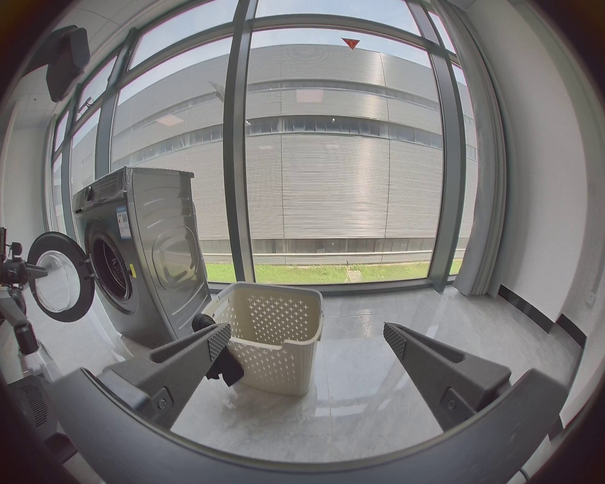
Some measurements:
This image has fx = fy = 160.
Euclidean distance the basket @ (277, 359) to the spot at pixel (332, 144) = 1054 mm.
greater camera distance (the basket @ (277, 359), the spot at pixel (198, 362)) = The basket @ (277, 359).
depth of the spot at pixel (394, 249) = 1093 mm.
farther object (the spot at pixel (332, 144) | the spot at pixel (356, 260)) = The spot at pixel (356, 260).
